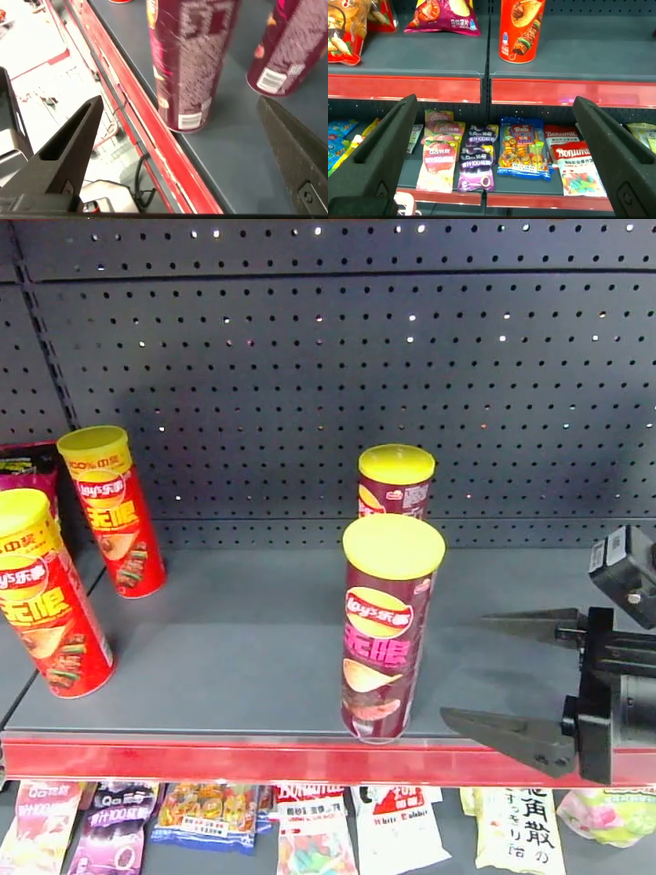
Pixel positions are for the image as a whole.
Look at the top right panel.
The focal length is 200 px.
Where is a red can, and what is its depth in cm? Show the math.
Pixel: (522, 28)
Opposite edges: (499, 28), (539, 30)
Apparent size = sqrt((539 - 499)^2 + (30 - 28)^2) = 40 px
Real size: about 6.3 cm
Depth = focal length * real size / apparent size = 200 * 6.3 / 40 = 31.5 cm
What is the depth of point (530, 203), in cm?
59.0
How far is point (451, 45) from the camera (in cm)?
38.6
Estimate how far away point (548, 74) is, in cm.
30.4
